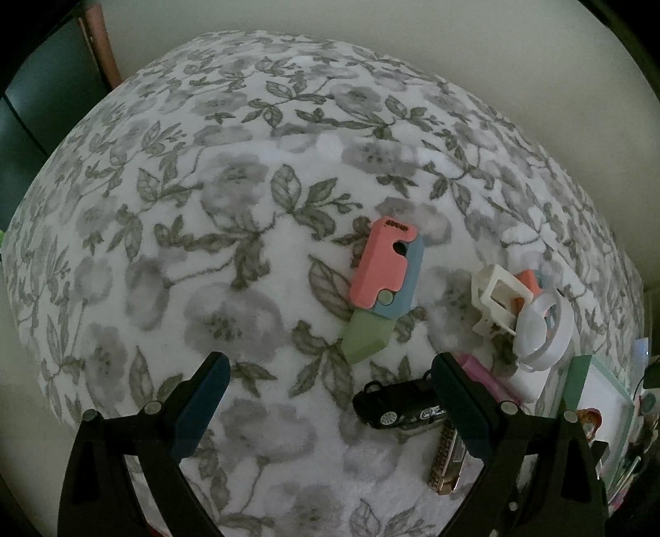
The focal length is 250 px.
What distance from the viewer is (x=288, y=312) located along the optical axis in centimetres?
17.2

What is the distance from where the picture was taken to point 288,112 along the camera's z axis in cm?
23.1

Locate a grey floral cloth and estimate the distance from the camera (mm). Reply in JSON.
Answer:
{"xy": [231, 231], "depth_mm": 185}

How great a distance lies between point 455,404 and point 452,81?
48.7 centimetres

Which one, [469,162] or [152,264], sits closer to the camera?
[152,264]

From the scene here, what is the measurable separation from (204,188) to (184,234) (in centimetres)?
4.7

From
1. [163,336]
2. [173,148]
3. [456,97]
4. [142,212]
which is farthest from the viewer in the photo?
[456,97]

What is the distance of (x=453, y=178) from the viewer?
0.212 m

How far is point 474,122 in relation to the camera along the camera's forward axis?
26.1 cm

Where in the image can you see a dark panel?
(37, 95)

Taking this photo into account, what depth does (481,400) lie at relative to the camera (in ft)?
0.229

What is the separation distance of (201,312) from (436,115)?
0.342 metres

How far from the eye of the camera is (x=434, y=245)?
0.196 meters

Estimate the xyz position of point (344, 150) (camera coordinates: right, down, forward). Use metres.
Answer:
(0.014, -0.122, 0.209)

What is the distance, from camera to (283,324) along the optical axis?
0.170 metres

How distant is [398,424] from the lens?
0.430 feet

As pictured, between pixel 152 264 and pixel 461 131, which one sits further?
pixel 461 131

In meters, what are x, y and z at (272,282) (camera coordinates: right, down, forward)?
(-0.040, -0.001, 0.177)

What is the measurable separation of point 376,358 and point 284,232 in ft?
0.373
